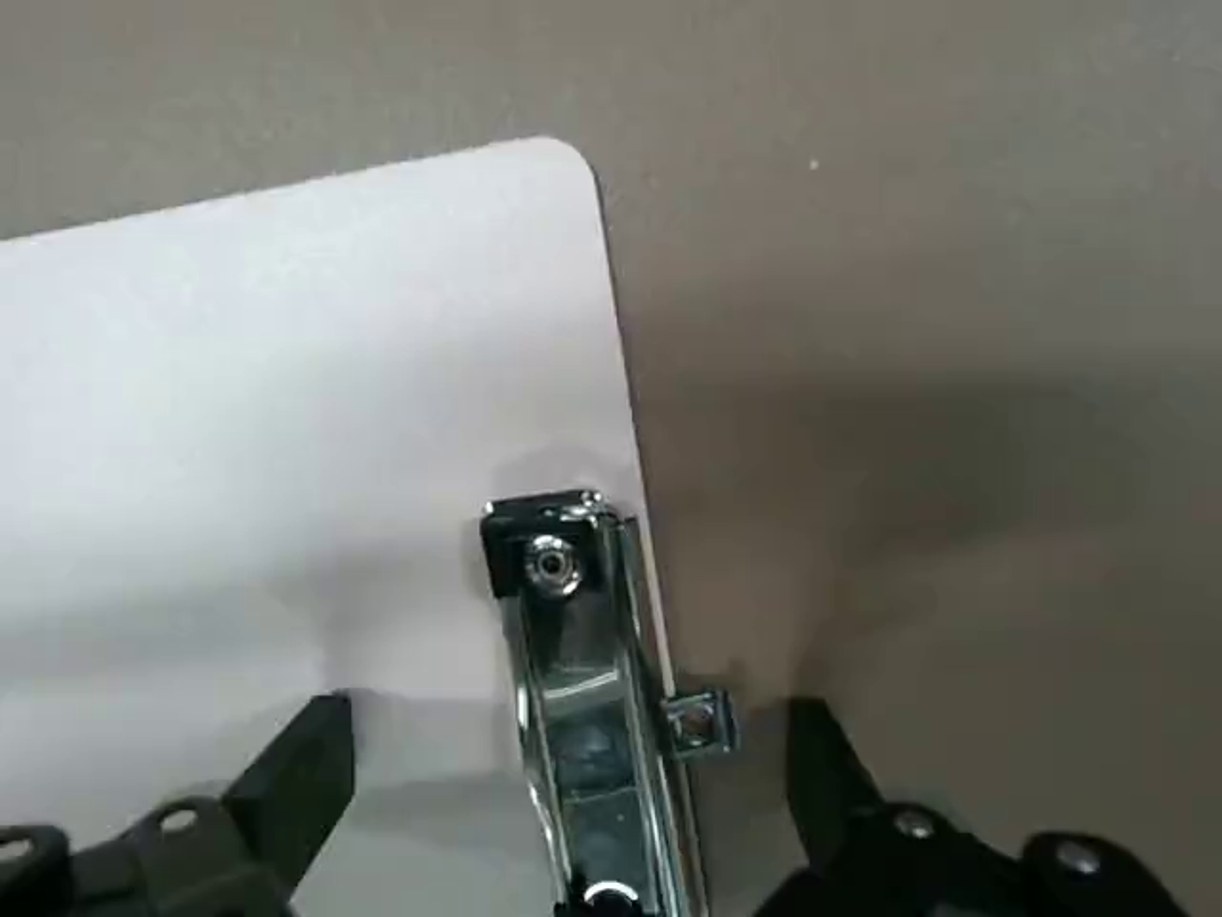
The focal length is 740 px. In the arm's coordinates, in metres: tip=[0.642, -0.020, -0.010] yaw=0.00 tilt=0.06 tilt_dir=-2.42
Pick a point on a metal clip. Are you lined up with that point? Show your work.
Metal clip: at (592, 705)
Spot straight below the gripper: (575, 709)
Offset right in the picture ~ 0.006 m
Offset up in the picture ~ 0.013 m
Picture right, in the arm's axes = (cos(yaw), sin(yaw)) = (cos(0.00), sin(0.00)) = (1.000, 0.000)
Picture up, in the arm's axes = (-sin(yaw), cos(yaw)) = (0.000, 1.000)
Move = offset right * picture right + offset up * picture up = 0.006 * (1.000, 0.000) + 0.013 * (0.000, 1.000) = (0.006, 0.013) m
New position = tip + move = (0.642, -0.020) + (0.006, 0.013) = (0.648, -0.007) m
Distance to move = sqrt(0.006**2 + 0.013**2) = 0.014 m
Lined up (within 0.02 m)? 0.014 < 0.02, so yes
